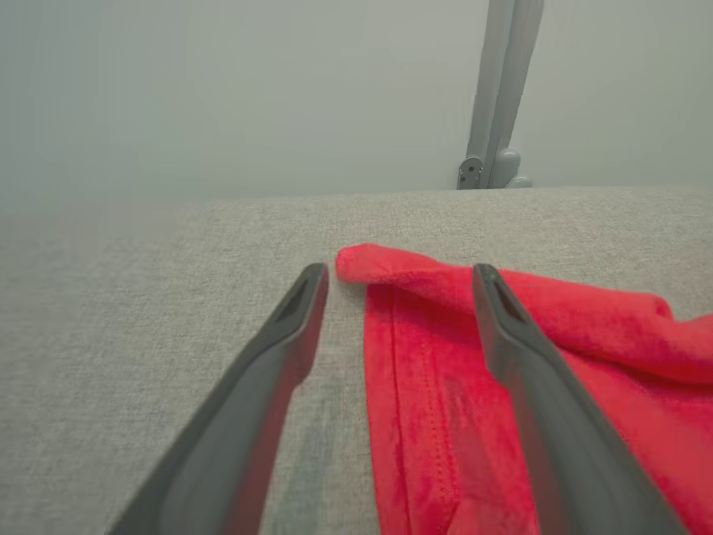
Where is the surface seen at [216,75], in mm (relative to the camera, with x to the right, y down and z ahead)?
(-173, -239, 453)

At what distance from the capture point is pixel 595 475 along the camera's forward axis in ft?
0.171

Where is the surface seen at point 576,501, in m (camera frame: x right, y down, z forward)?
(0.033, 0.035, 0.051)

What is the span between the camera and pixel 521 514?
0.104m

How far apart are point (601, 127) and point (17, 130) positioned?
2.716 feet

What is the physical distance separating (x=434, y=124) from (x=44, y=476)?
0.504 meters

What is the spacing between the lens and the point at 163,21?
1.346 ft

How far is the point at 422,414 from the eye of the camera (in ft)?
0.435

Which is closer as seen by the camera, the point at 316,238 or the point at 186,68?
the point at 316,238

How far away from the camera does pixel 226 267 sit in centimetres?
20.7

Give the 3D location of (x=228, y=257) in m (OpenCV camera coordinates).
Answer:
(-0.073, -0.006, 0.213)

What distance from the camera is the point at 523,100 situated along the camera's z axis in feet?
1.572

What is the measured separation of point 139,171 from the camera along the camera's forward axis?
1.795 ft

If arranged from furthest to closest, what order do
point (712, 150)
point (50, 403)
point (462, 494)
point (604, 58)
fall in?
point (712, 150) > point (604, 58) > point (50, 403) > point (462, 494)

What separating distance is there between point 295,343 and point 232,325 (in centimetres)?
10.2

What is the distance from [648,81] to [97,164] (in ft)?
2.595

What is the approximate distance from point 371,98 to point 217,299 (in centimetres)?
38.1

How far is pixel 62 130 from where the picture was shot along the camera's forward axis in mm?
504

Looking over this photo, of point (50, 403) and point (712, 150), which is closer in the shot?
point (50, 403)

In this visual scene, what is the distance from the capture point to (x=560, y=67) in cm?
44.4

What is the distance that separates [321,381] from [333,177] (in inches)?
17.44

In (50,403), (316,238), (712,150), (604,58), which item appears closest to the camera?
(50,403)

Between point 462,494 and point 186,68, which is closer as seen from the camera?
point 462,494
